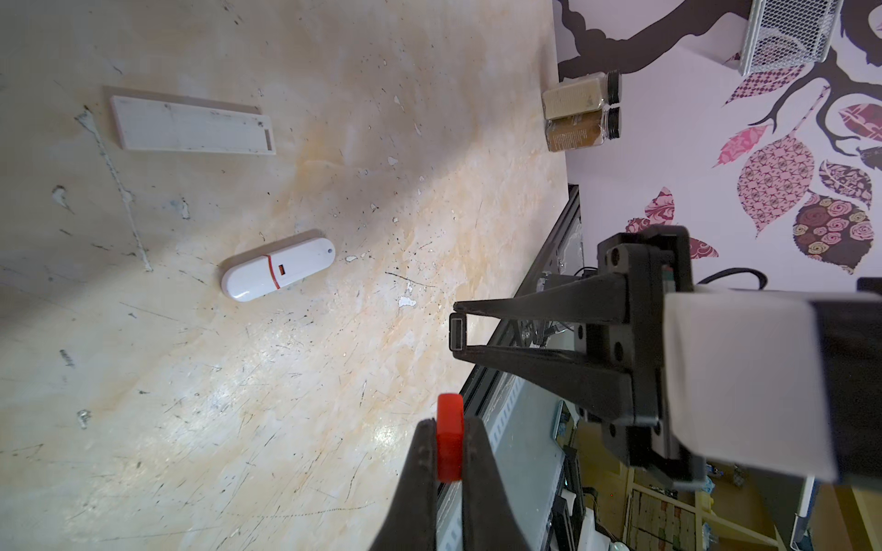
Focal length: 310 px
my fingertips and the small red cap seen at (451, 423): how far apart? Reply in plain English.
Right now, the small red cap seen at (451, 423) is 0.009m from the gripper tips.
